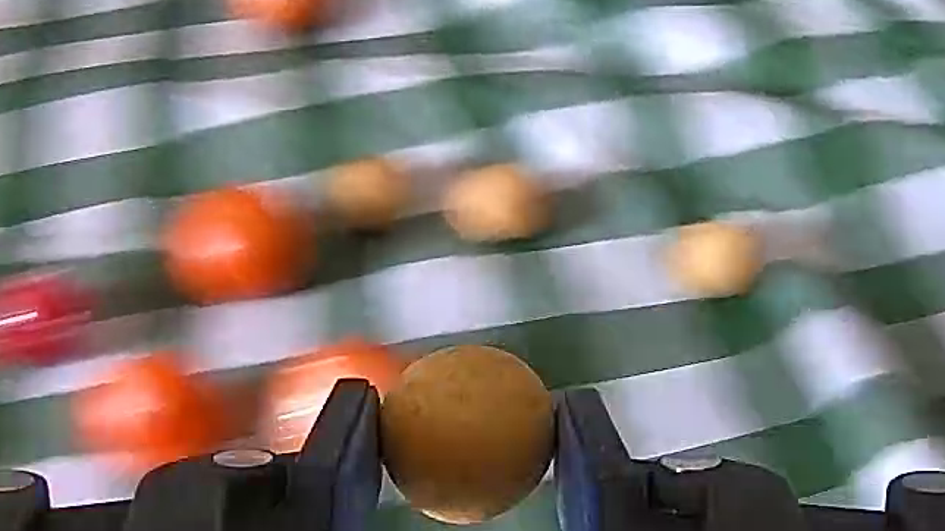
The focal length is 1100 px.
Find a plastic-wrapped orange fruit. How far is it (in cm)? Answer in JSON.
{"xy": [241, 239], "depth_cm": 33.6}
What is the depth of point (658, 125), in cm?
39.2
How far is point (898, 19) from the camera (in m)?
0.43
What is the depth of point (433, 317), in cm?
33.7
